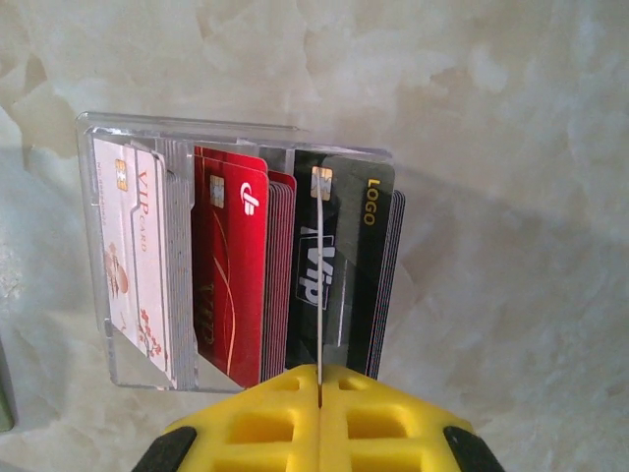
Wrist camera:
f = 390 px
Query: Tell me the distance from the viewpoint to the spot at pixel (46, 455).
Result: 21.2 cm.
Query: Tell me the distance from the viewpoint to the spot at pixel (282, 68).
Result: 17.2 cm.
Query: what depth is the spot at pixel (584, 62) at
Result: 20.0 cm.
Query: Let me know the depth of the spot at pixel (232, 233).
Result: 13.7 cm.
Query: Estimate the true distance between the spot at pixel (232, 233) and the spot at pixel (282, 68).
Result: 8.4 cm.
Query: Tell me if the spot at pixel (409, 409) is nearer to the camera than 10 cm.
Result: Yes.
